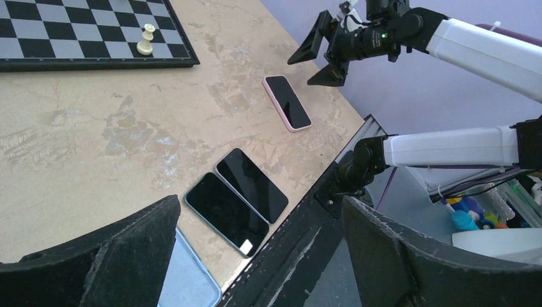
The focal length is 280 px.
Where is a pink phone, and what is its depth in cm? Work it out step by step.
Pixel: (287, 102)
Opposite edges: (271, 75), (302, 129)
Size in pixels = √((302 − 271)² + (129 − 75)²) = 62 px
Real size ≈ 15.5 cm
Distance = focal length × real size ÷ size in pixels = 280 × 15.5 ÷ 62 = 70.0 cm
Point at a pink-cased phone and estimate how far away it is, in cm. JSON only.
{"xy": [290, 128], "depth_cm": 62.3}
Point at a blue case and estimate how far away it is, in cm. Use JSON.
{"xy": [190, 289], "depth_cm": 36.6}
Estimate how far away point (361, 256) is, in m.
0.12
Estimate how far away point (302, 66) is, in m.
0.77
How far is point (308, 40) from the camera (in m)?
0.57
